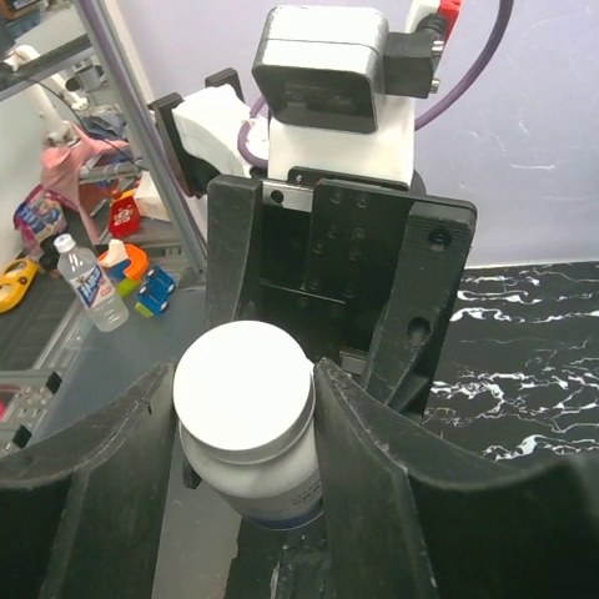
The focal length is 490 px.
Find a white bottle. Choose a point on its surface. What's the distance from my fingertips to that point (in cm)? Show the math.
Where the fingertips would meet: pixel (245, 369), depth ≈ 14.9 cm
White bottle: pixel (79, 267), depth ≈ 83.7 cm
Ahead = object depth - fingertip depth = 83.7 - 14.9 = 68.8 cm
Right of the fingertips ≈ -29.1 cm
Down from the fingertips ≈ -8.3 cm
Distance = √(ahead² + right² + down²) = √(68.8² + (-29.1)² + (-8.3)²) = 75.2 cm
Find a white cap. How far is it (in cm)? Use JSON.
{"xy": [242, 377], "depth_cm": 13.6}
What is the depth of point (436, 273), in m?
0.172
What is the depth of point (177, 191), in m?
0.831
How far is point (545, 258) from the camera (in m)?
0.772
